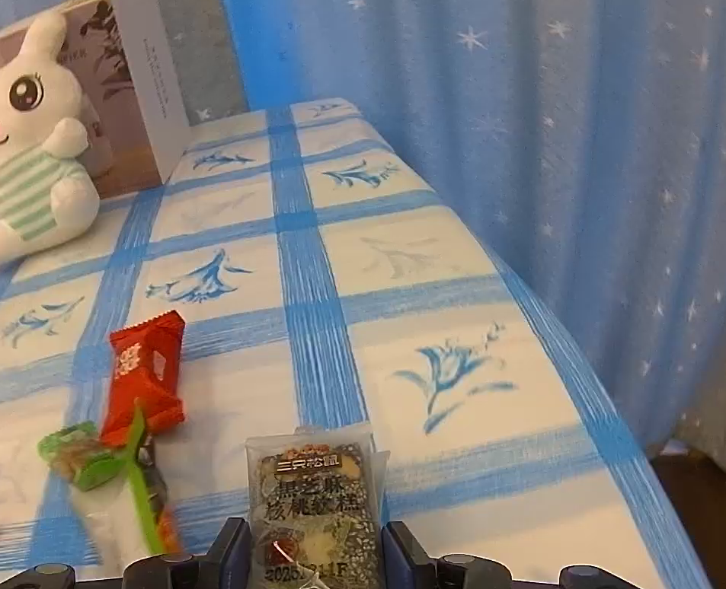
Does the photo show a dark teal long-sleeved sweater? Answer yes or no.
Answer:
No.
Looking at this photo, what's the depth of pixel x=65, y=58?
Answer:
400mm.
